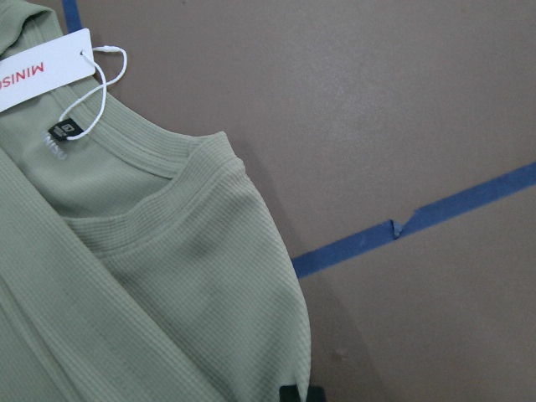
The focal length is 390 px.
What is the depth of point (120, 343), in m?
0.172
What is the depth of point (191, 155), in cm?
19.6
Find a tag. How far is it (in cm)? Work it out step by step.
Location: (65, 129)
Endpoints: (51, 134), (77, 125)
Span in the image = sqrt((77 - 51)^2 + (134 - 125)^2) = 28 px
Actual span ≈ 1.5 cm
Distance = focal length * actual span / span in the image = 390 * 1.5 / 28 = 20.9 cm
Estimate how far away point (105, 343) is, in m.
0.173
